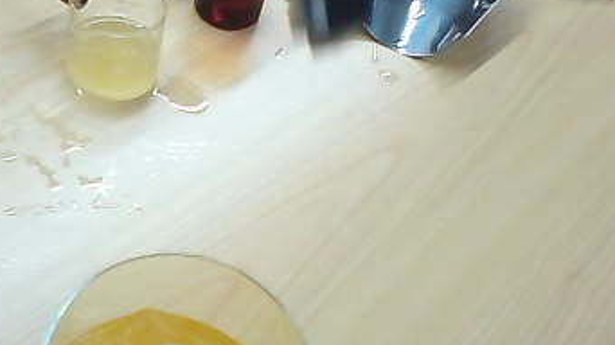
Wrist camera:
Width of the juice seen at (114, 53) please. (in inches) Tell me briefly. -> 2.2 inches, roughly.
